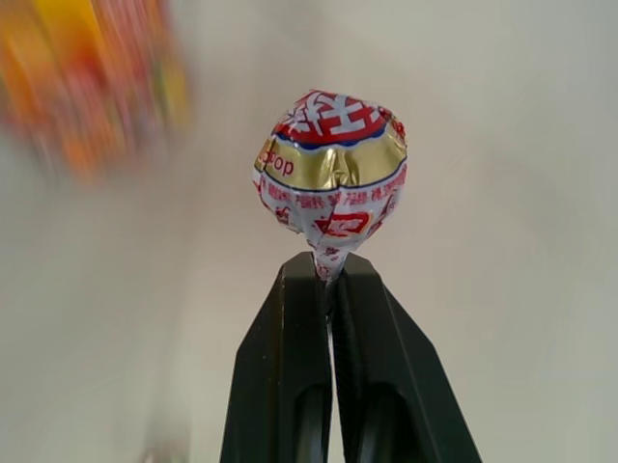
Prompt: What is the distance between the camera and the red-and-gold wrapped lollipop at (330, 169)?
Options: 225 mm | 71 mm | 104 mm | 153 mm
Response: 71 mm

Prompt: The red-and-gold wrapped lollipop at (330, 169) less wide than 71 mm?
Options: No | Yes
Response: Yes

